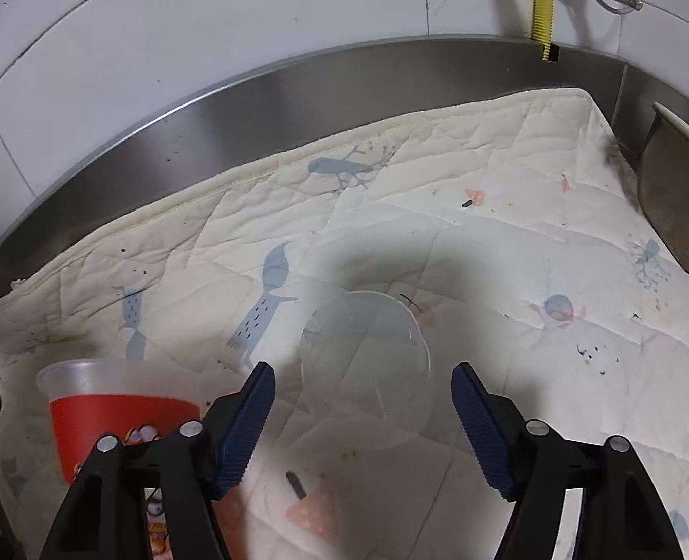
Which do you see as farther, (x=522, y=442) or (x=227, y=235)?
(x=227, y=235)

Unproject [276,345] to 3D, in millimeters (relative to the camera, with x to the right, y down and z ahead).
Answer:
(-38, 36, 168)

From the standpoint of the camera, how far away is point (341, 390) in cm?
14.7

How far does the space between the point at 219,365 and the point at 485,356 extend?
5.78 inches

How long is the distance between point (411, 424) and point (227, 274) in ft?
0.497

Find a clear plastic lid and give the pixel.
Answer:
(366,369)

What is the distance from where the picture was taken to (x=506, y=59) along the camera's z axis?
18.2cm

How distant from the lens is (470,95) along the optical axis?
0.659 feet

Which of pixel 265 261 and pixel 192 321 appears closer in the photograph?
pixel 192 321

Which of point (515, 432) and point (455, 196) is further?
point (455, 196)

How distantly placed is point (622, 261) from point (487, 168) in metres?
0.132

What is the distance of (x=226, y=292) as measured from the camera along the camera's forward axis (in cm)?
19.8

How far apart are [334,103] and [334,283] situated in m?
0.117

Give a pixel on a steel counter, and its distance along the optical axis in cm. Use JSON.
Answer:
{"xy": [311, 95], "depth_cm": 17.1}

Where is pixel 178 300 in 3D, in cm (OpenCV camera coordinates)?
(-11.8, 1.4, 20.0)

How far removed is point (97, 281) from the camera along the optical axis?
0.579ft

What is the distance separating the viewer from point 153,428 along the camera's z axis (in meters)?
0.087

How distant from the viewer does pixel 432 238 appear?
19.9 centimetres

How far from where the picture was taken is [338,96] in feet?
0.580
